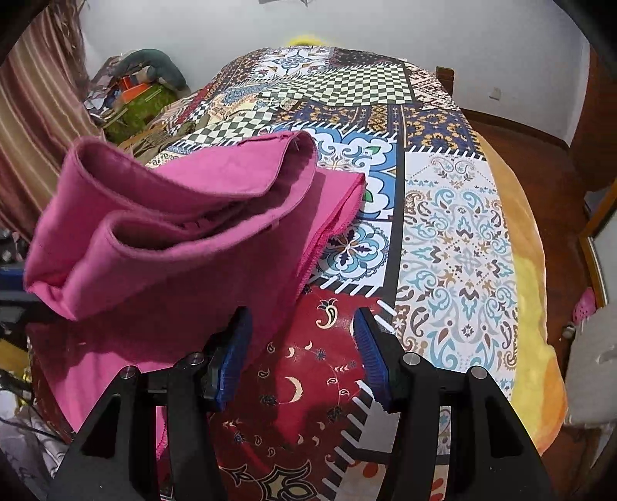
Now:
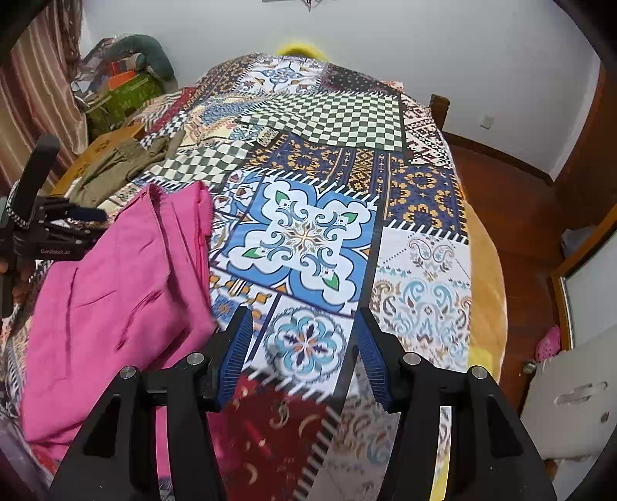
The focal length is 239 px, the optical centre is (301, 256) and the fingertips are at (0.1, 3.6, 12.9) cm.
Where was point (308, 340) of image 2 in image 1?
[350, 242]
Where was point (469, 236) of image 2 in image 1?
[485, 155]
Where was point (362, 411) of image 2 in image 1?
[417, 303]
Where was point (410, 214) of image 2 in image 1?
[427, 141]
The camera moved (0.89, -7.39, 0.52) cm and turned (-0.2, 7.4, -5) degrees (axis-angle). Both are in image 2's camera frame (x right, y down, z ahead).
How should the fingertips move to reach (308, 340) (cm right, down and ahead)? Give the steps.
In image 1: (350, 242)
Lens distortion: small
Without the rotation = (350, 242) rotated by (0.2, -7.4, 5) degrees = (320, 244)
Parallax in y = 244 - 340 = -96 px
Pixels from centre = 244 - 256 = -12 px
Depth = (focal length * move down - pixels from centre * move ahead) / parallax = (239 * (-7.39) - (-12) * 0.52) / (-96) = (-1766.21 - (-6.24)) / (-96) = -1759.97 / (-96) = 18.3 cm
Right of the camera ≈ 0.6 cm
Down from the camera ≈ 6.7 cm
Offset = (right, down, depth) - fingertips = (0.6, 6.7, 18.3) - (0.1, 3.6, 12.9) = (0.5, 3.1, 5.4) cm
Would the fingertips close on that exact spot? no
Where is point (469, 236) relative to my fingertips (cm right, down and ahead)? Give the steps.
In image 1: (485, 155)
Lens distortion: too large to triangulate
Depth by eye ≈ 21.0 cm
Right of the camera ≈ 18.0 cm
Down from the camera ≈ -2.2 cm
Offset = (right, down, depth) - fingertips = (18.0, -2.2, 21.0) - (0.1, 3.6, 12.9) = (17.9, -5.8, 8.1) cm
Would the fingertips close on that exact spot? no
